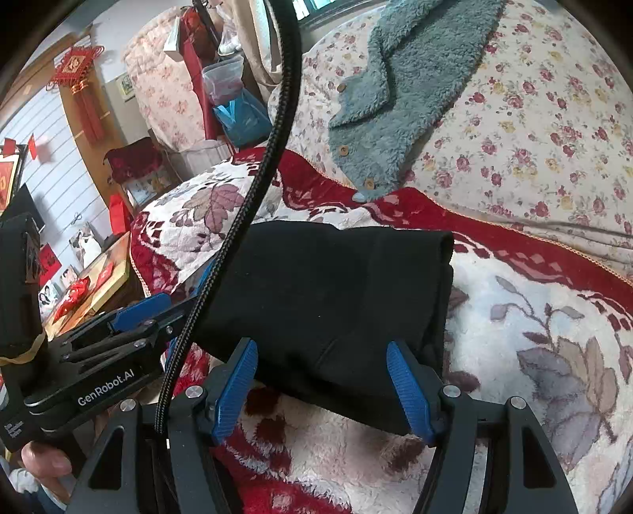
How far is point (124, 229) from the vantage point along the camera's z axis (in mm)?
1195

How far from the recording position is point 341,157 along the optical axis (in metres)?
0.529

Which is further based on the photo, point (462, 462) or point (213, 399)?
point (213, 399)

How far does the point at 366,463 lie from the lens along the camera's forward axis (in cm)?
13.0

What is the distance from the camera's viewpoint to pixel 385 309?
0.154 meters

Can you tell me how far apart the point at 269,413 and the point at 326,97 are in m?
0.754

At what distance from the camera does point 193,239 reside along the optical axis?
1.566 ft

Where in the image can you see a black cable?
(277,135)

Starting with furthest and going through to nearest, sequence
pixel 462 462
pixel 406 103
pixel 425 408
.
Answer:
1. pixel 406 103
2. pixel 425 408
3. pixel 462 462

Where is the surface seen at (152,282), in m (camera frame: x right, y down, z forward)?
(-0.361, 0.005, 0.443)

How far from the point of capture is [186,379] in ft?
0.771

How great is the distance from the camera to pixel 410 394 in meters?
0.083

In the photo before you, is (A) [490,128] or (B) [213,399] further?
(A) [490,128]

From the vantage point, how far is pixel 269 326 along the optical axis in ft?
0.584

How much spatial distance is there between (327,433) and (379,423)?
0.044m

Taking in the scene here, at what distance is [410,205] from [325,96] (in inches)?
18.35

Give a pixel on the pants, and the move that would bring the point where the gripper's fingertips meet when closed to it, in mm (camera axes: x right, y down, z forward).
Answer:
(325, 301), offset (4, -21, 51)

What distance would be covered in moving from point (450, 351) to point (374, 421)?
0.288ft

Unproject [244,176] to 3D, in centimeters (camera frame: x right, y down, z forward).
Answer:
(-18.6, -26.2, 55.2)
